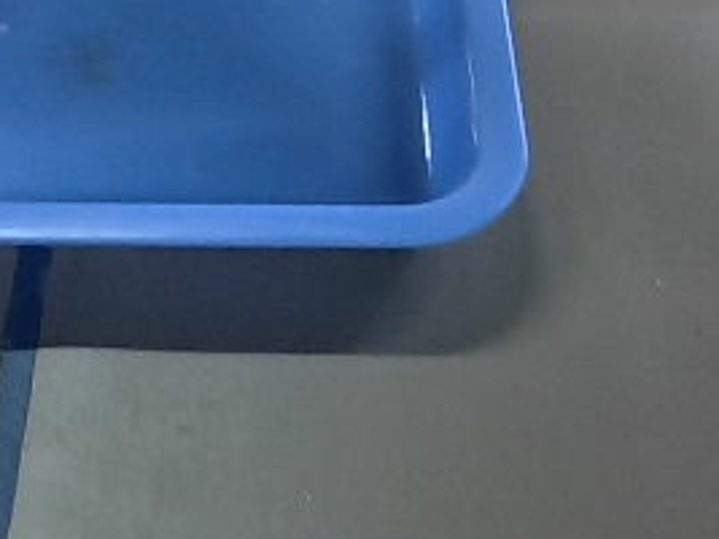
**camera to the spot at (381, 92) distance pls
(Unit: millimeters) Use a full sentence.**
From where the picture was taken, the spot at (381, 92) is about 416 millimeters away.

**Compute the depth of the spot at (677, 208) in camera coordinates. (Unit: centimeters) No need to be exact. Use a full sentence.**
The depth of the spot at (677, 208) is 39 centimeters.

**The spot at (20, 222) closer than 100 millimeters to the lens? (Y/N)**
N.

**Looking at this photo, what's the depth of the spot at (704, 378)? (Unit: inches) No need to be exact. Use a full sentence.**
The distance from the camera to the spot at (704, 378) is 14 inches.

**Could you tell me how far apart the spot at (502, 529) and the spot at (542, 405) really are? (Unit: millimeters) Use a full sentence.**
The actual distance between the spot at (502, 529) and the spot at (542, 405) is close to 39 millimeters.

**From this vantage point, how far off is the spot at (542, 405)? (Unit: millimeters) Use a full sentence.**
Seen from the camera, the spot at (542, 405) lies at a depth of 344 millimeters.

